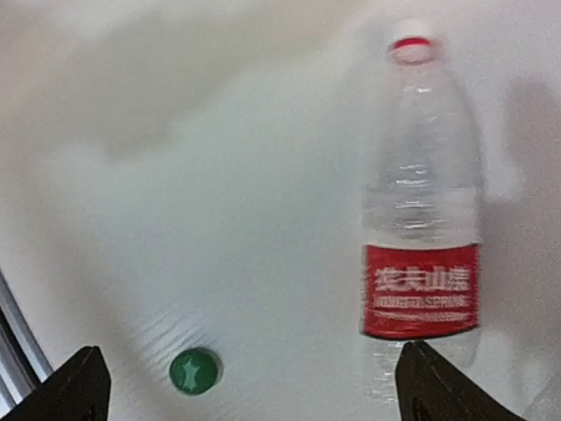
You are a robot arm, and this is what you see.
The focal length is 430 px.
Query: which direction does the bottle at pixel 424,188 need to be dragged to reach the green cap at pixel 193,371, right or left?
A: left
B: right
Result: A: left
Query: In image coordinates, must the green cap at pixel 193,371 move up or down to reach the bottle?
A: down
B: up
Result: B: up
